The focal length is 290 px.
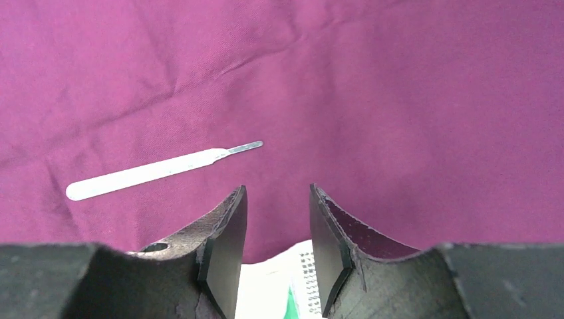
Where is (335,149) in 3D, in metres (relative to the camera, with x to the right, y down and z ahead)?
(0.036, -0.007, 0.187)

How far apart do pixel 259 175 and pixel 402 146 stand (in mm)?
96

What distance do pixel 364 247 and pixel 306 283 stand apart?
0.405 feet

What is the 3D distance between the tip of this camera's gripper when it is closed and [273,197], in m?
0.035

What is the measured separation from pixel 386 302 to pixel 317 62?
163 mm

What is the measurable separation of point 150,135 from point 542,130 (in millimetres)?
262

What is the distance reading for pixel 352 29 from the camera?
0.619 feet

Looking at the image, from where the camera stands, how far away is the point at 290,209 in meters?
0.184

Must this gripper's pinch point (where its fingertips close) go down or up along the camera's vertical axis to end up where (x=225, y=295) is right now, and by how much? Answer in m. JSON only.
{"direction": "down", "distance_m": 0.024}

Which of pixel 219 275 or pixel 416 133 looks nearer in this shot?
pixel 219 275

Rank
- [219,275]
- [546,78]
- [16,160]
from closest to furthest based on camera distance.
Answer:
[219,275], [16,160], [546,78]

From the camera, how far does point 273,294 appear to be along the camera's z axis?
180 mm

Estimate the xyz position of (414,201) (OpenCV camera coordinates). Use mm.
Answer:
(88, 27, 189)

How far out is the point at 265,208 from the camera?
0.184 metres

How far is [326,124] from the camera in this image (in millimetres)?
187

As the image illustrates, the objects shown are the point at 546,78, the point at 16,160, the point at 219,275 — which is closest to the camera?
the point at 219,275

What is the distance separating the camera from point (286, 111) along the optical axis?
185mm

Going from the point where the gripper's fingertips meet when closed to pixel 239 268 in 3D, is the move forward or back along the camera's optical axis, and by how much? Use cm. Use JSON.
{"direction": "back", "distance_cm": 3.4}

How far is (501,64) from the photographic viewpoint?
194 mm

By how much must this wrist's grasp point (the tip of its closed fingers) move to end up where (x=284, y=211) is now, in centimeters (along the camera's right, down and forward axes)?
(0.4, 1.6, 3.5)

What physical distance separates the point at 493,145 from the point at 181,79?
8.35 inches

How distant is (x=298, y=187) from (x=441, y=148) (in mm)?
100

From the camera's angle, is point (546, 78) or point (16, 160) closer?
point (16, 160)

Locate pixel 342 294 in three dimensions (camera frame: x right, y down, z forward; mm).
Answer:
(15, 33, 69)

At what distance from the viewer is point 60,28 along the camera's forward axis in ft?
0.588

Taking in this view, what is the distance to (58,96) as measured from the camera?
0.583 feet
